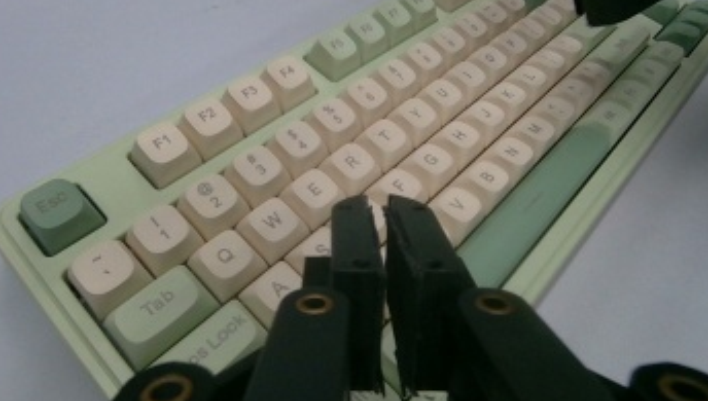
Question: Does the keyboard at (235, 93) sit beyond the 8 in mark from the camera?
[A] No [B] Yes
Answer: A

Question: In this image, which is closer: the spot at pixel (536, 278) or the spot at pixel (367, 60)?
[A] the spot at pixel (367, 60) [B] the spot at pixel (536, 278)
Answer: B

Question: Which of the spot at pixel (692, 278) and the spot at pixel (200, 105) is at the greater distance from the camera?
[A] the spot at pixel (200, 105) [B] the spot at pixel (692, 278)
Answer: B

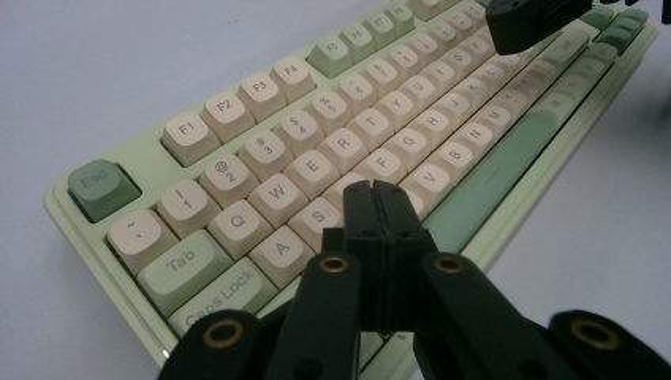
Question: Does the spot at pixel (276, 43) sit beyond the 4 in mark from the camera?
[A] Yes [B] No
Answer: A

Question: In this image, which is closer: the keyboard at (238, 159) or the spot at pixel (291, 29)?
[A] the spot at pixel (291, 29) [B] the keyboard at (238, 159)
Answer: B

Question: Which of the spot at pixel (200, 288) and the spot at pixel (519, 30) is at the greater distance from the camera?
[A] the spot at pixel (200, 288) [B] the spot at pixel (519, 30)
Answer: B

